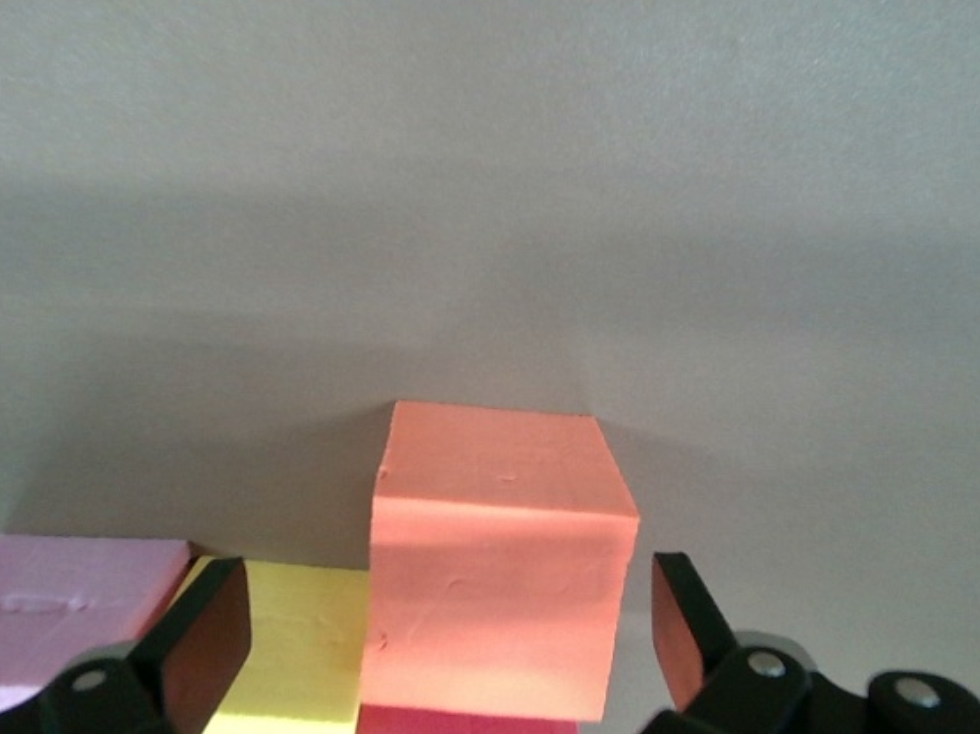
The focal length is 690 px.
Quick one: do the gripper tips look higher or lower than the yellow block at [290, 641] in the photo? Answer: In the photo, the gripper tips appear higher than the yellow block at [290, 641].
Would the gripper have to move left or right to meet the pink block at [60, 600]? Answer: Looks like left.
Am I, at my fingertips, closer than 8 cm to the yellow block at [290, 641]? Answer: yes
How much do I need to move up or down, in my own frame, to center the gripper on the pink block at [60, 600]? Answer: 2.3 cm down in the wrist view.
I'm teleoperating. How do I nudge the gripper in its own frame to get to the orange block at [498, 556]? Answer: Estimate: 1.1 cm right, 0.8 cm up and 1.0 cm back.
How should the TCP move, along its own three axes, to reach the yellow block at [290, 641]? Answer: The hand-frame displacement from the fingertips to the yellow block at [290, 641] is 4.6 cm left, 3.2 cm down and 2.1 cm forward.
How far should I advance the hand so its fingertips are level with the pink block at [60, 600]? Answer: 2.6 cm ahead.
